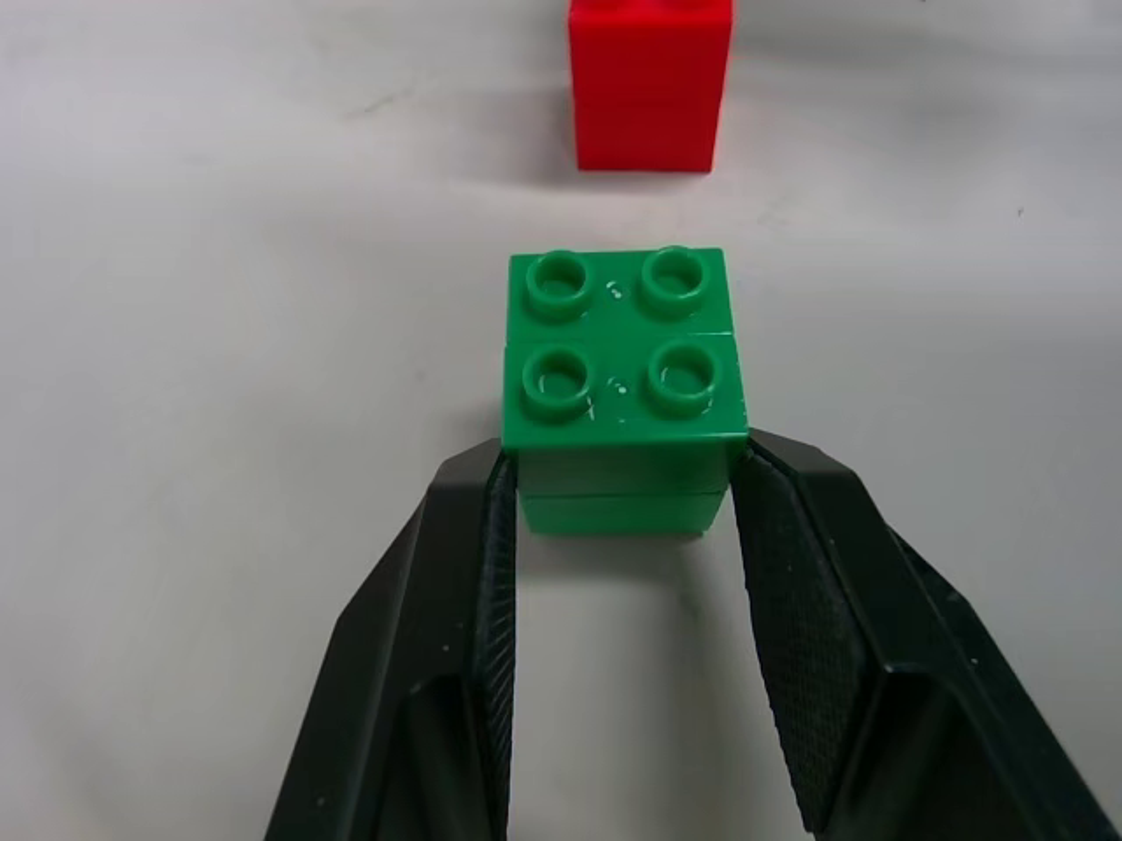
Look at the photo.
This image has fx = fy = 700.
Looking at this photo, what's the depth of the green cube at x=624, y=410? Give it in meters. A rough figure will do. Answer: 0.09
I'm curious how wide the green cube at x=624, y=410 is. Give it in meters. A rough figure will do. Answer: 0.03
